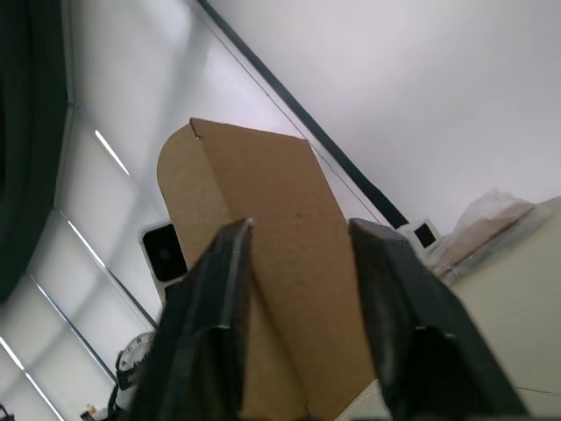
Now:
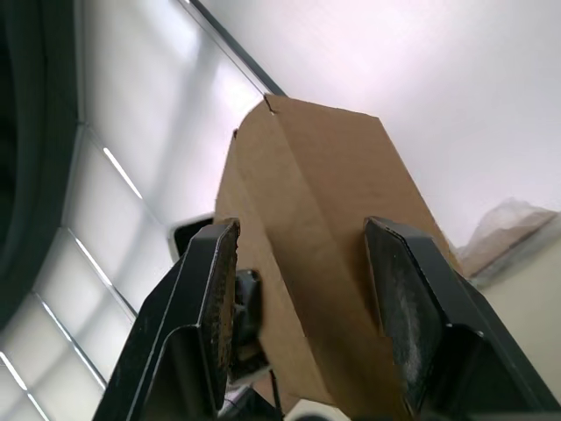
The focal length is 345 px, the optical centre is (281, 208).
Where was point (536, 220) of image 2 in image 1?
[516, 211]
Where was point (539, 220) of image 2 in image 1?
[519, 211]
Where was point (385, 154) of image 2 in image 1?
moved
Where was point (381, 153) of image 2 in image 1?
moved
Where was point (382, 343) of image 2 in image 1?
on the gripper
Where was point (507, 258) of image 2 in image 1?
[488, 248]
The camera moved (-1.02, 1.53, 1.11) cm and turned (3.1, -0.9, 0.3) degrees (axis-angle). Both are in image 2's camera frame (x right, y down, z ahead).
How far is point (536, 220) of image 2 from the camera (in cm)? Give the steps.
Same point in image 1: (516, 211)
Lens distortion: small
With the camera's turn undone = (516, 211) rotated by (-3.1, 0.9, -0.3) degrees = (525, 229)
Shift in x = 525 - 536 = -11 px
Pixels from centre = 525 - 281 = 244 px
Depth = (focal length * move right - pixels from centre * move ahead) / shift = (345 * (-1.02) - 244 * 1.11) / (-11) = (-351.9 - 270.84) / (-11) = -622.74 / (-11) = 56.6 cm
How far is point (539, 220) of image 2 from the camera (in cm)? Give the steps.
Same point in image 1: (519, 211)
Lens distortion: small
With the camera's turn undone = (519, 211) rotated by (-3.1, 0.9, -0.3) degrees = (528, 229)
Shift in x = 528 - 539 = -11 px
Pixels from centre = 528 - 281 = 247 px
Depth = (focal length * move right - pixels from centre * move ahead) / shift = (345 * (-1.02) - 247 * 1.11) / (-11) = (-351.9 - 274.17) / (-11) = -626.07 / (-11) = 56.9 cm
